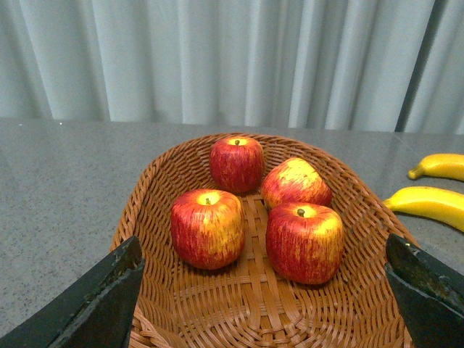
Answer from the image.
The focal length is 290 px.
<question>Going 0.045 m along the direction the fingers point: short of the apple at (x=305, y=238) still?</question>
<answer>yes</answer>
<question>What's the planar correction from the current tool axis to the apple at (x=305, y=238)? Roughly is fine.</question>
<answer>0.05 m right, 0.09 m down</answer>
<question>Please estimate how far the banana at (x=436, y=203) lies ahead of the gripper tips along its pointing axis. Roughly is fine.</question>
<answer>about 0.21 m</answer>
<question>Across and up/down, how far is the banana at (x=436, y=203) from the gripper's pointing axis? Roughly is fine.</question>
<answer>0.24 m right, 0.14 m down</answer>
